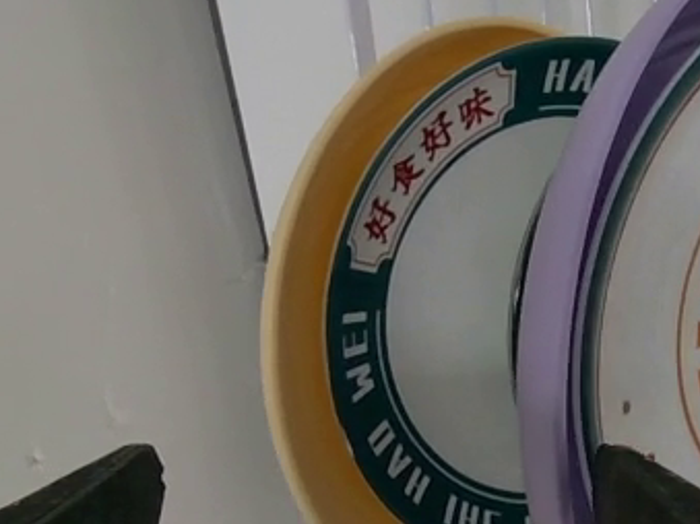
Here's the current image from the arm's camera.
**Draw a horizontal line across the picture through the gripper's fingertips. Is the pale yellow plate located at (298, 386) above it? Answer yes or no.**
yes

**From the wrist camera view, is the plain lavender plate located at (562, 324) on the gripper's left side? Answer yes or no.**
no

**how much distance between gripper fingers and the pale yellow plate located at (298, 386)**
8.7 centimetres

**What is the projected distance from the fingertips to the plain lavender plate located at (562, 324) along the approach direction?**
2.9 centimetres

